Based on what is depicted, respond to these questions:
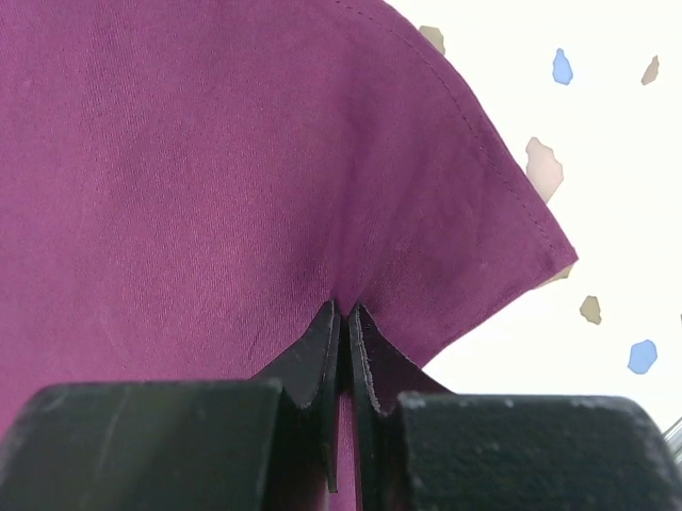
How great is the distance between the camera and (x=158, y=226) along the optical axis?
137mm

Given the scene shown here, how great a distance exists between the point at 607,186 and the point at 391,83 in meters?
0.082

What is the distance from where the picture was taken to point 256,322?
0.146 m

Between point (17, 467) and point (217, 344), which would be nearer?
point (17, 467)

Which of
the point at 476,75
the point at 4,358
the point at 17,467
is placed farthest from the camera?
the point at 4,358

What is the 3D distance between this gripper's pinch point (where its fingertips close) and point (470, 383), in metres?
0.062

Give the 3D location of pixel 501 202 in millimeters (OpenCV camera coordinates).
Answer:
(50, -19, 137)

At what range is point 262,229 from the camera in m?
0.137

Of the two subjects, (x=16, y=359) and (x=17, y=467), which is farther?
(x=16, y=359)

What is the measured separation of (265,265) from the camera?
14.0 centimetres

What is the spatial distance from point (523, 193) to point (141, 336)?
14.1 centimetres

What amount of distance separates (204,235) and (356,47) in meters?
0.076

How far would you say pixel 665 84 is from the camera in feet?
0.430

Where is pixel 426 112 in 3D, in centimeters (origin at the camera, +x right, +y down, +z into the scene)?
(2.4, -4.6, 12.7)

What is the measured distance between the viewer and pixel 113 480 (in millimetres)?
29

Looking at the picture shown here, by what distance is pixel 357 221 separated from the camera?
0.442ft

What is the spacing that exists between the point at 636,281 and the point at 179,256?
16.5 centimetres

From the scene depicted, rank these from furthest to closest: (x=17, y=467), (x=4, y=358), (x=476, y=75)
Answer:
(x=4, y=358), (x=476, y=75), (x=17, y=467)

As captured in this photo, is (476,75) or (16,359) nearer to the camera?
(476,75)

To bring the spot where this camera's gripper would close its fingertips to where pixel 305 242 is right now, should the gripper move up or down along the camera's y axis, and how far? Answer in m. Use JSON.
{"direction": "up", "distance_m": 0.024}

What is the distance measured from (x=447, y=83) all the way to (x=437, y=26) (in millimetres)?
17

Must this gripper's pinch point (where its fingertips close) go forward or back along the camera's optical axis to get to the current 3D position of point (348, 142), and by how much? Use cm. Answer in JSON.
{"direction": "back", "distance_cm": 2.0}

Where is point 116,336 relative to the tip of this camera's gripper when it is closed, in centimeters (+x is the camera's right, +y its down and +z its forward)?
(-8.3, 0.9, 0.1)

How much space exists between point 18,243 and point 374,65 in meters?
0.131

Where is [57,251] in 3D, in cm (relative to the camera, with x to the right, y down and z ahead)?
(-9.9, -0.4, 14.1)

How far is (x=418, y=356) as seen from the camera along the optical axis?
0.150 metres

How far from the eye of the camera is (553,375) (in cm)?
16.8
